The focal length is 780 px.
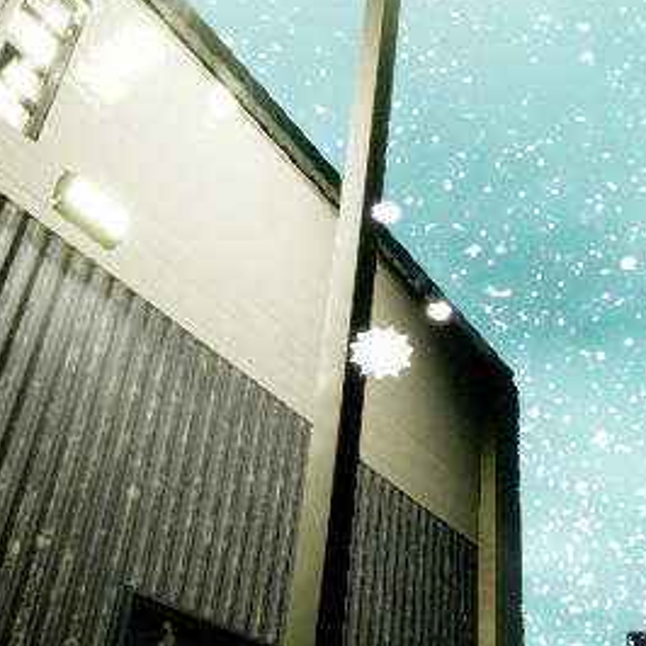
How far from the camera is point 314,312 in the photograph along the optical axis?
7.22m

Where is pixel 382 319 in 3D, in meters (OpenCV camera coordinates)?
(0.62, 0.01, 8.22)

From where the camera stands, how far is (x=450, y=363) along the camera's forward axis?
30.3ft

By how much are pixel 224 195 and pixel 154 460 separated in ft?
8.28

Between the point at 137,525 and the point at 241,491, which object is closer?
the point at 137,525

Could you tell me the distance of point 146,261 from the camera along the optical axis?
18.6ft

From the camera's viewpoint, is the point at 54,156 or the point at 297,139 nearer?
the point at 54,156

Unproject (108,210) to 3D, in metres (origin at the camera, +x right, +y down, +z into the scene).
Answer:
(-1.40, -0.69, 5.27)

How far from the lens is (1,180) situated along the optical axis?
4908 millimetres

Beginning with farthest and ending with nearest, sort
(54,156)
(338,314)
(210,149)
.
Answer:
(210,149), (54,156), (338,314)

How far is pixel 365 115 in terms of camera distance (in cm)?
512

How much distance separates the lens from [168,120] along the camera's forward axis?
6423mm

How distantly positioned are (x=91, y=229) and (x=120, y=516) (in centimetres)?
188

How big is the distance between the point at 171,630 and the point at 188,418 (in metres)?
1.46

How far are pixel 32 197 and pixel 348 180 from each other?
1.97 meters

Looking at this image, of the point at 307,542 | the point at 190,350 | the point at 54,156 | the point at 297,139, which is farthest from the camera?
the point at 297,139

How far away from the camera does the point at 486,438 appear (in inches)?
363

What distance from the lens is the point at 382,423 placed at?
298 inches

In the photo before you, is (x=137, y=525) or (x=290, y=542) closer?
(x=137, y=525)

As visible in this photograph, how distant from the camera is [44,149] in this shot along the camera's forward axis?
5.28 metres

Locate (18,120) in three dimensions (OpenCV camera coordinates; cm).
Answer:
(-198, -127, 538)

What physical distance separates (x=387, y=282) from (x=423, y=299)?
29.2 inches

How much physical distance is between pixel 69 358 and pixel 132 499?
3.13 feet
